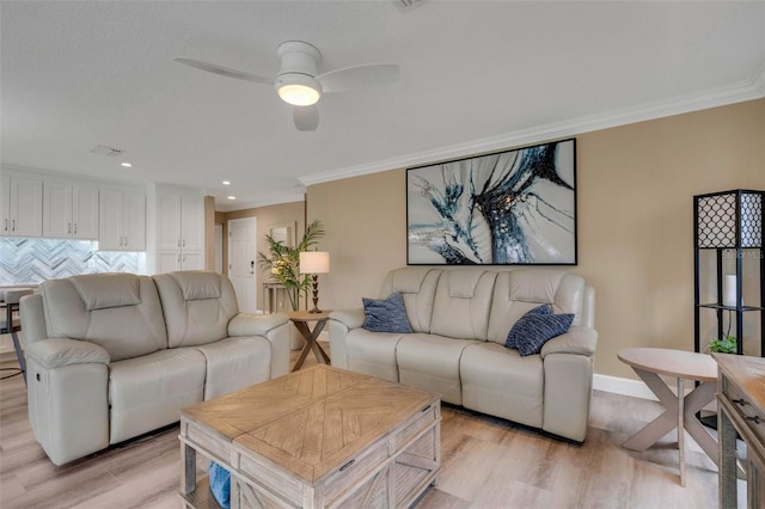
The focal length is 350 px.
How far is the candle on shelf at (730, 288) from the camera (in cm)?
239.7
